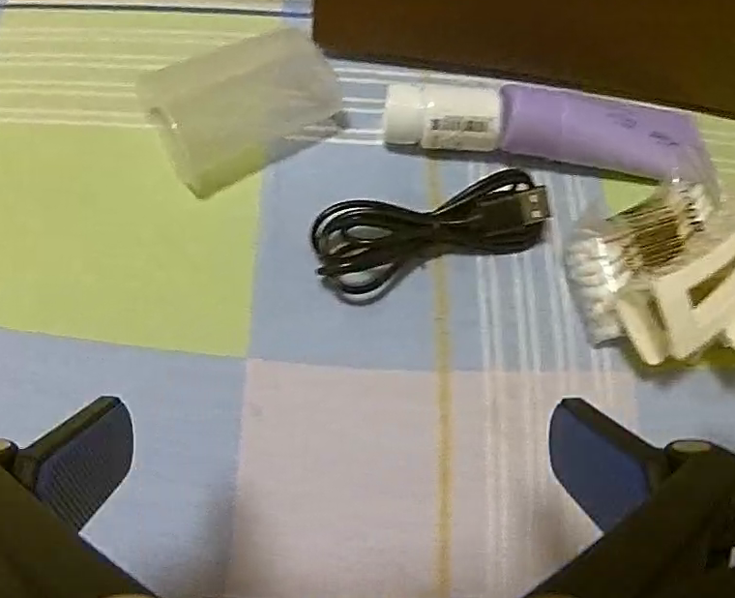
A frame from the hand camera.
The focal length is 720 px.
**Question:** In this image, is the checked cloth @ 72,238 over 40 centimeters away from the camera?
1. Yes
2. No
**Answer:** 2. No

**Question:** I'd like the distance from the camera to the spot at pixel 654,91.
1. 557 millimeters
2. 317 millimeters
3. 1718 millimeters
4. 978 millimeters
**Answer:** 2. 317 millimeters

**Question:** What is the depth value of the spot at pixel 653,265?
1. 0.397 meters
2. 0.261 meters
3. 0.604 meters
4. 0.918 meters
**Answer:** 2. 0.261 meters

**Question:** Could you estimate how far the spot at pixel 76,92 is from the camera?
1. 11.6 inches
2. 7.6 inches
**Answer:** 1. 11.6 inches

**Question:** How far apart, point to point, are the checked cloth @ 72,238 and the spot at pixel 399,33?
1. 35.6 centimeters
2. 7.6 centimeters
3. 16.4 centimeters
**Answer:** 3. 16.4 centimeters

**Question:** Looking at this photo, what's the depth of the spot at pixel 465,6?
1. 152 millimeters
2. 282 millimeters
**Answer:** 2. 282 millimeters

